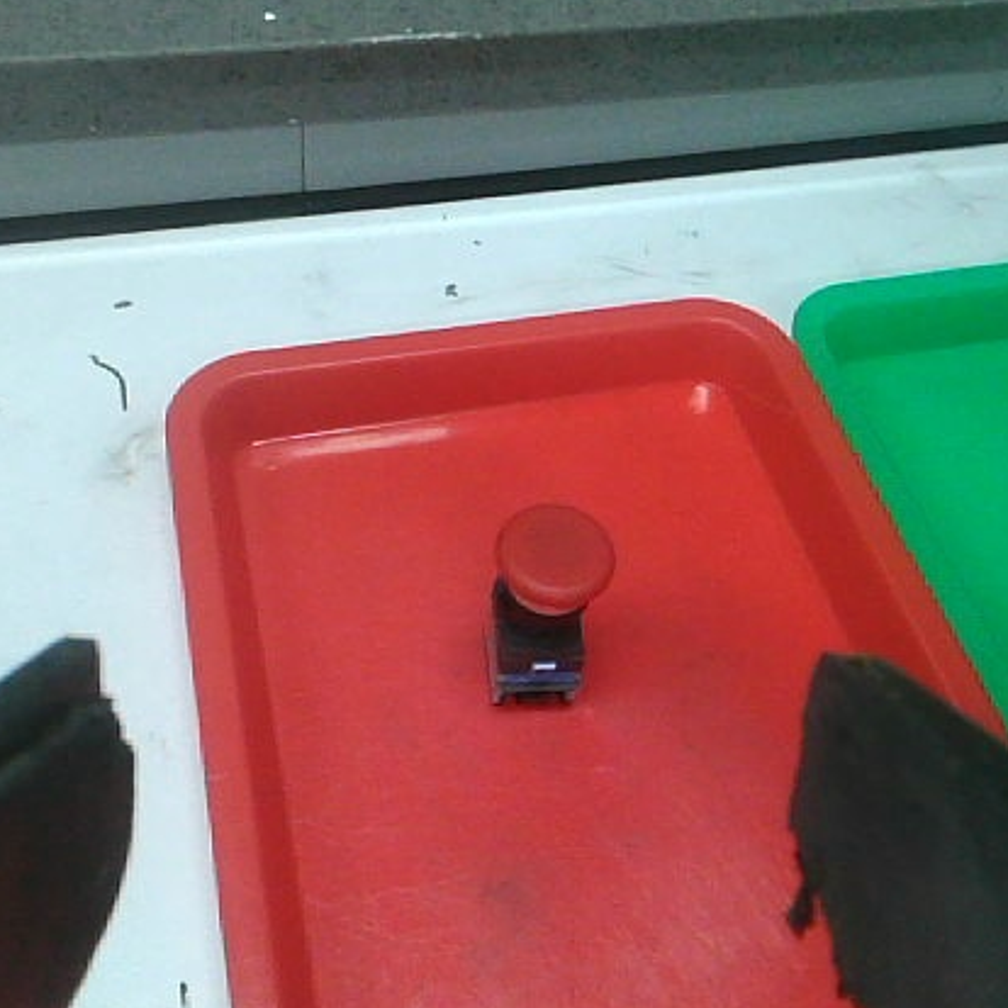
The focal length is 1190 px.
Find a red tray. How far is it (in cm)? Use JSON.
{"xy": [485, 899], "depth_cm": 37.9}
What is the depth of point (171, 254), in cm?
55.3
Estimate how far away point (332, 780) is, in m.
0.40
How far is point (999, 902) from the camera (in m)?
0.08
